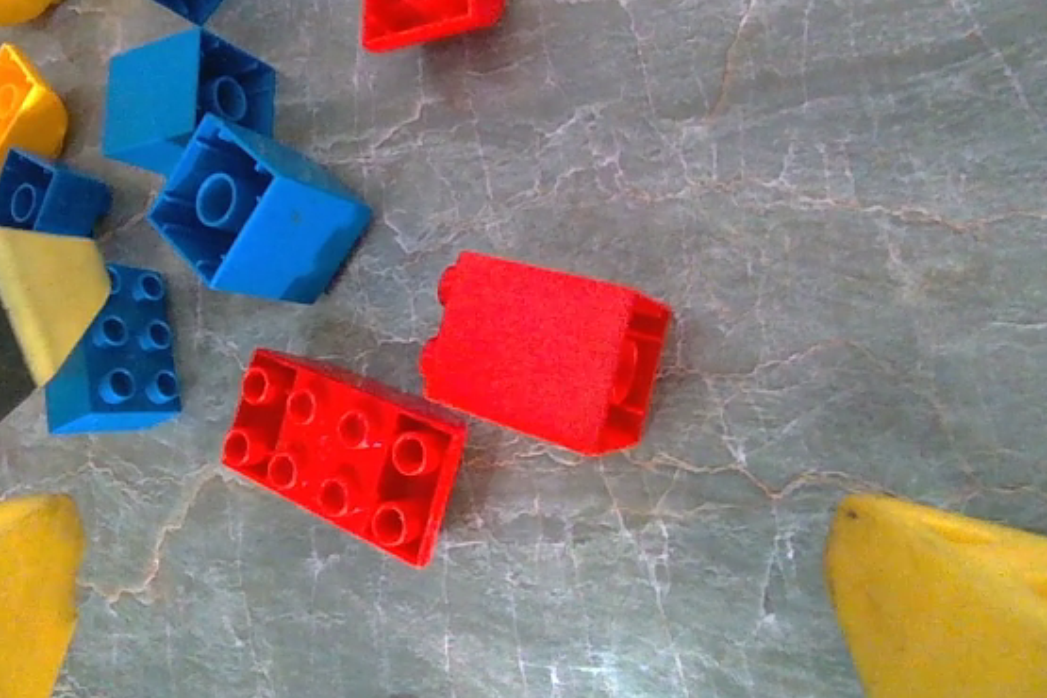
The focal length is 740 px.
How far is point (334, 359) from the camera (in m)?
0.202
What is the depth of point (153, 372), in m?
0.221
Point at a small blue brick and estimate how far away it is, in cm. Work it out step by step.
Position in the image: (266, 227)
Edges: (171, 172), (338, 268)
Apparent span = √((338 - 171)² + (268 - 172)²) = 193 px
Actual span ≈ 4.9 cm
Depth = focal length · actual span / apparent span = 740 · 4.9 / 193 = 18.8 cm
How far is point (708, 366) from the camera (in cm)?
15.6
